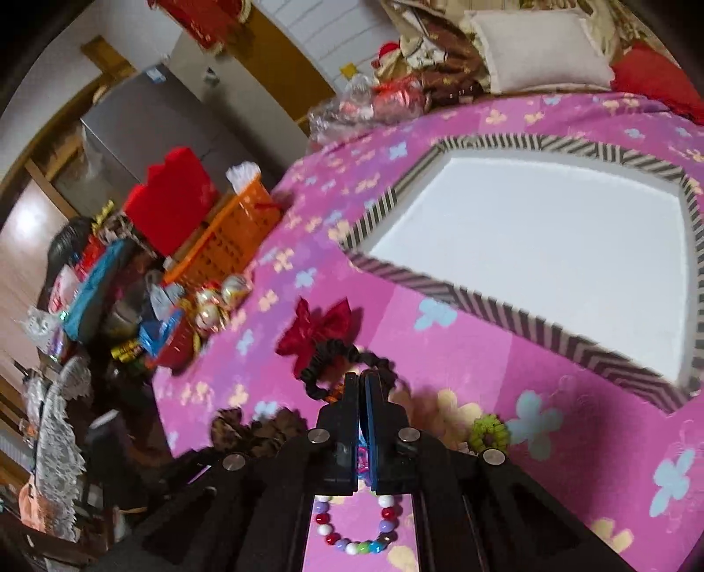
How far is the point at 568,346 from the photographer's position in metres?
0.12

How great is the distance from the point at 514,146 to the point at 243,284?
1.488 ft

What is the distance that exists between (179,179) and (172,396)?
432 millimetres

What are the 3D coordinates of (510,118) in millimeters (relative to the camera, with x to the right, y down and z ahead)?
(262, -328, 312)

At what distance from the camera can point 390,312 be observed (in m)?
0.24

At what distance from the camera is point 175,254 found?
0.47 metres

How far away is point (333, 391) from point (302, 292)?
0.16m

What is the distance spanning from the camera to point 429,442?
0.240ft

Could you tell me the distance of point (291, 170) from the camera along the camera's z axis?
74.7 cm

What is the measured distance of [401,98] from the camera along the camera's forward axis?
624mm

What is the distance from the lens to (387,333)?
22.7 centimetres

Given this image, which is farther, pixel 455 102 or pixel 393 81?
pixel 393 81

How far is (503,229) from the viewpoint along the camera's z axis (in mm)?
212

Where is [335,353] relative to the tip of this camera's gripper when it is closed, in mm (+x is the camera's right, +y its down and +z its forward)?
(-16, -5, 79)

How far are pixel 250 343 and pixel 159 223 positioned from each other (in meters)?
0.34

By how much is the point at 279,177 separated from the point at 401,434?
1.83 m

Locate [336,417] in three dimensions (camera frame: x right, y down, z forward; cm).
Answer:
(-0.6, 3.7, 9.0)

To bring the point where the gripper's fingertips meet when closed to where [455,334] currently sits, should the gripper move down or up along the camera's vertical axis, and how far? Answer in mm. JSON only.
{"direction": "up", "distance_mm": 20}

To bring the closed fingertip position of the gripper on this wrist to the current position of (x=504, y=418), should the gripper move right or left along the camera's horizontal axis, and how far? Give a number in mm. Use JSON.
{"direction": "right", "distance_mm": 89}

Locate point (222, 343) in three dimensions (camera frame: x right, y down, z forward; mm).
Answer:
(-213, 50, 402)

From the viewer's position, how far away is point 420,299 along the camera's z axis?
0.23m

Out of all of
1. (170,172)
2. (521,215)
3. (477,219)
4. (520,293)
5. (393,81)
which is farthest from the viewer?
(393,81)

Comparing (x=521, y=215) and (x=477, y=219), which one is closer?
(x=521, y=215)

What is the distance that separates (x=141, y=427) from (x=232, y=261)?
99.2 cm

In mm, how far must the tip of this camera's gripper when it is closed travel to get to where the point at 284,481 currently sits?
74

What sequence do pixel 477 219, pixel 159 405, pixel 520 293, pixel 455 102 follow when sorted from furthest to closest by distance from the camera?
1. pixel 455 102
2. pixel 159 405
3. pixel 477 219
4. pixel 520 293

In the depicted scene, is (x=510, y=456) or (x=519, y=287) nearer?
(x=510, y=456)
